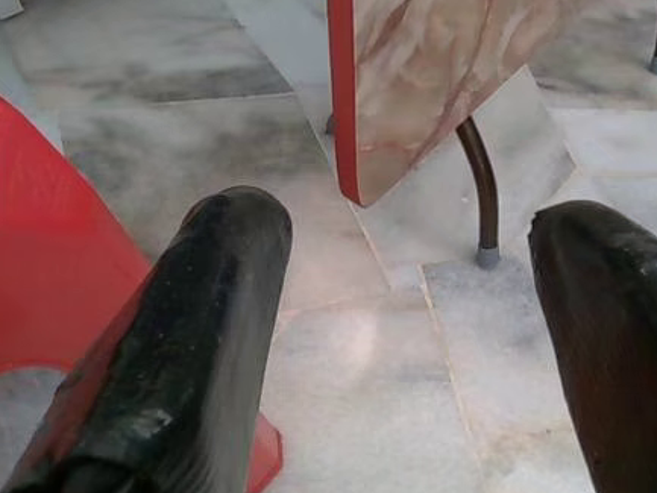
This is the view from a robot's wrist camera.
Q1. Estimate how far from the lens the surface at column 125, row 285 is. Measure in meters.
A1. About 0.284 metres.

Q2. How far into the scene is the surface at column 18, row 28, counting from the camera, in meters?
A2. About 0.912 metres.

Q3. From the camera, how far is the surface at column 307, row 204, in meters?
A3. About 0.753 metres.

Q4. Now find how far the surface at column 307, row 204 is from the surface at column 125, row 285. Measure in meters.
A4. About 0.479 metres.

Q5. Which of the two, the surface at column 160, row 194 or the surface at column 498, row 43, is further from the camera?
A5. The surface at column 160, row 194.

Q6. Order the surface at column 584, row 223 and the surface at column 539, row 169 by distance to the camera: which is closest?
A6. The surface at column 584, row 223.

